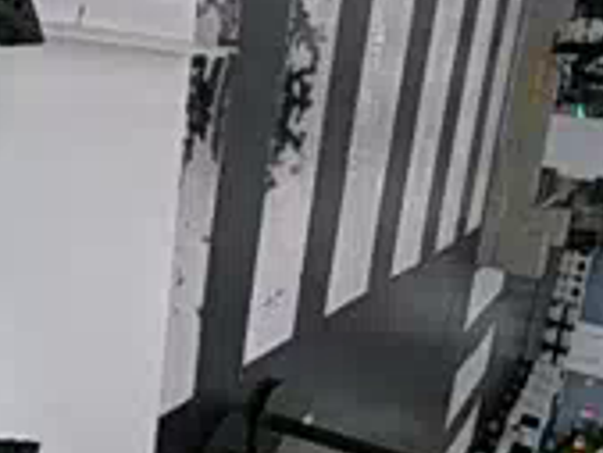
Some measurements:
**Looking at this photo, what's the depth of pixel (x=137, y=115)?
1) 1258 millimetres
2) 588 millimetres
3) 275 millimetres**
2

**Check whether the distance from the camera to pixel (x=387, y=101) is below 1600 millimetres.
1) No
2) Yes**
1

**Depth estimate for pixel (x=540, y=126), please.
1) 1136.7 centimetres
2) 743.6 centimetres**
2

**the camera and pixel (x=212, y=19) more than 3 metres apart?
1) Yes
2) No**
2

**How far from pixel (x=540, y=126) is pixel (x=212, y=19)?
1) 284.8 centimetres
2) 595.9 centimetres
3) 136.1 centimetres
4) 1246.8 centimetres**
2

